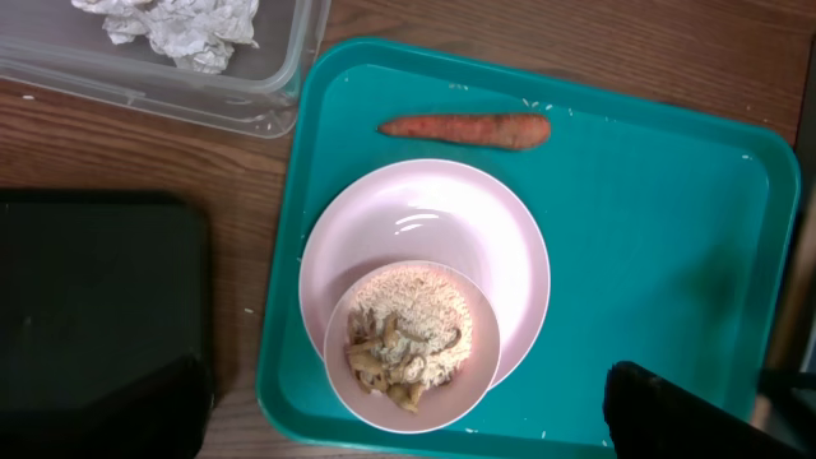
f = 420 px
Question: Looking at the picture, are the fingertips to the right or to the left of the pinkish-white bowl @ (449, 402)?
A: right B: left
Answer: B

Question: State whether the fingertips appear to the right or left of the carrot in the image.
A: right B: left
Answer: B

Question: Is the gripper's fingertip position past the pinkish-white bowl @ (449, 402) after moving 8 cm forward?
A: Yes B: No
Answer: B

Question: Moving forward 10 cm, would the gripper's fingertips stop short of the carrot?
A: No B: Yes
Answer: B

